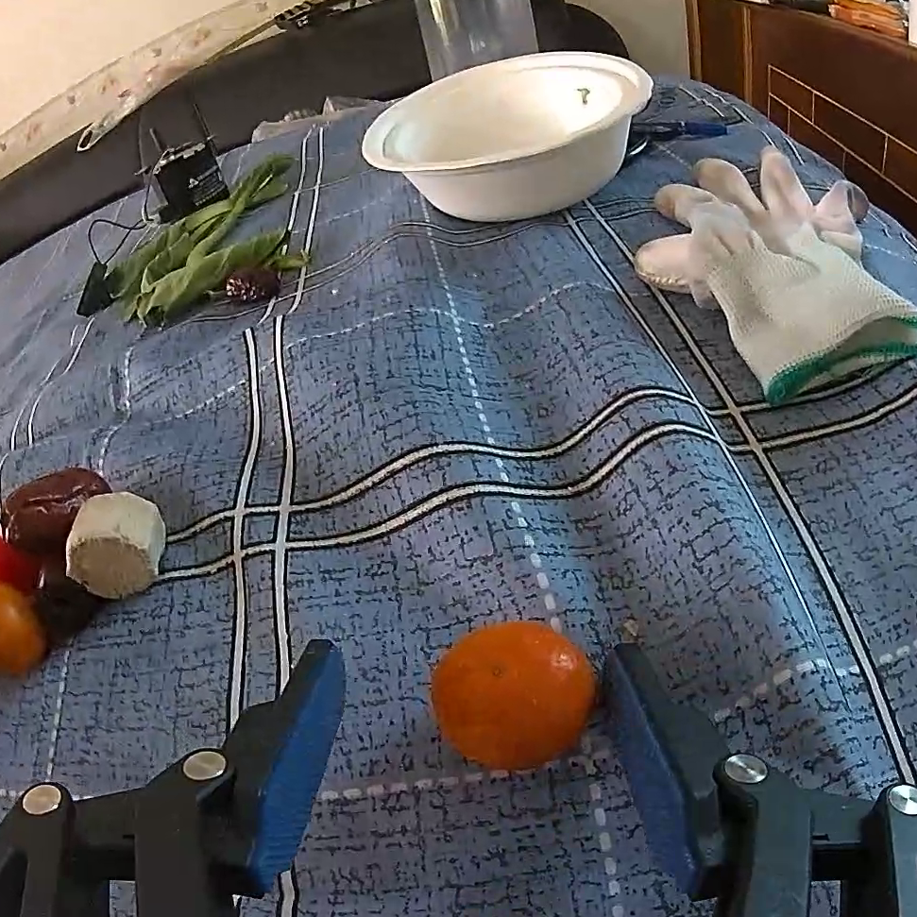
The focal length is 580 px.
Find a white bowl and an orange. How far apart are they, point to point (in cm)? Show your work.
White bowl: pixel (550, 104), depth ≈ 27.5 cm
Orange: pixel (513, 692), depth ≈ 10.3 cm
Gap across the image ≈ 26.7 cm
Depth gap = 27.5 − 10.3 = 17.2 cm
Total distance = √(gap across the image² + depth gap²) = √(26.7² + 17.2²) = 31.8 cm
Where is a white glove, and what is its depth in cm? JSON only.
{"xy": [806, 317], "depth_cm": 15.6}
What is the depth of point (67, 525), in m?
0.154
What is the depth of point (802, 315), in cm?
15.8
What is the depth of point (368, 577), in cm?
15.1
